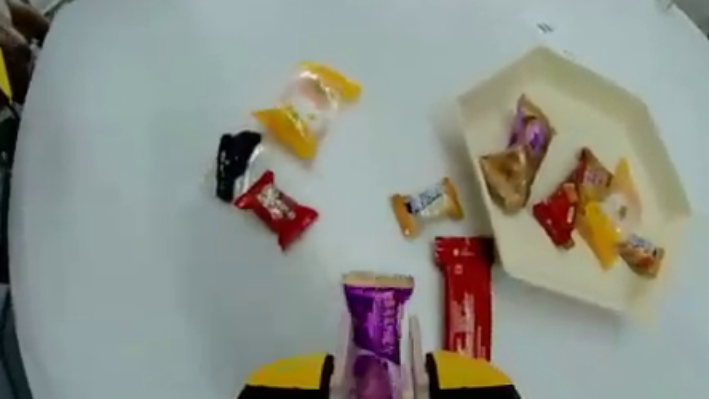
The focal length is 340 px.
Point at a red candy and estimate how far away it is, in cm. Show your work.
Pixel: (288, 217)
Edge pixels: (252, 186), (302, 233)
Span in the image = √((302 - 252)² + (233 - 186)²) = 69 px
Real span ≈ 4.1 cm
Depth = focal length · real span / span in the image = 340 · 4.1 / 69 = 20.2 cm
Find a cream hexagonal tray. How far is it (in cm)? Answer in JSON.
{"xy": [593, 112], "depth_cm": 25.2}
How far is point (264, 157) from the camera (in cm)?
21.7
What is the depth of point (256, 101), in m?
0.24
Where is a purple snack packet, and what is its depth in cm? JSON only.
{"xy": [377, 297], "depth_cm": 13.0}
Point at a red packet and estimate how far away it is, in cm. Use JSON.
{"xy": [465, 257], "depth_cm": 19.0}
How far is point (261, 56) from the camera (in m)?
0.26
